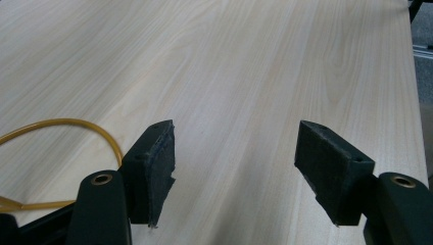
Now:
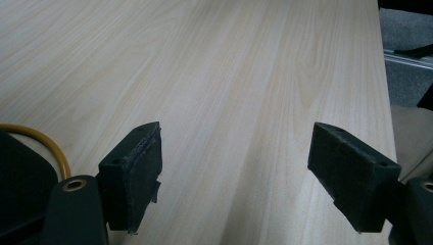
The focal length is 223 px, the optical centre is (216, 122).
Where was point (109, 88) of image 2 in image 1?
[152, 87]
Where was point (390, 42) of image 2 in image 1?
[423, 37]
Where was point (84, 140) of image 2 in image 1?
[133, 132]
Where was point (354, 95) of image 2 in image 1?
[382, 93]
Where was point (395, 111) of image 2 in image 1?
[426, 109]
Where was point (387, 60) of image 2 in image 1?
[419, 57]
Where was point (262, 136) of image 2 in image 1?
[292, 131]
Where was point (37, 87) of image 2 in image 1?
[90, 87]
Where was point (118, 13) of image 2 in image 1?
[155, 19]
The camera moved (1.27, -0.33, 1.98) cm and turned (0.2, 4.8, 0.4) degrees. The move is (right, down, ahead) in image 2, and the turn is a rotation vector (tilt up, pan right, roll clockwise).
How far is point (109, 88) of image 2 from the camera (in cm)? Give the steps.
Same point in image 1: (152, 87)
Lens distortion: small
Corrected for the turn = (152, 87) rotated by (-0.2, -4.8, -0.4) degrees = (131, 87)
Parallax in x = 131 - 109 = 22 px
Pixels from centre = 131 - 216 = -85 px
Depth = (focal length * move right - pixels from centre * move ahead) / parallax = (223 * 1.27 - (-85) * 1.98) / 22 = (283.21 - (-168.3)) / 22 = 451.51 / 22 = 20.5 cm
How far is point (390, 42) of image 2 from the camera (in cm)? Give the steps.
Same point in image 1: (423, 37)
Lens distortion: small
Corrected for the turn = (423, 37) rotated by (-0.2, -4.8, -0.4) degrees = (390, 42)
Parallax in x = 390 - 390 = 0 px, too small to triangulate
Estimated depth ~ 127.0 cm
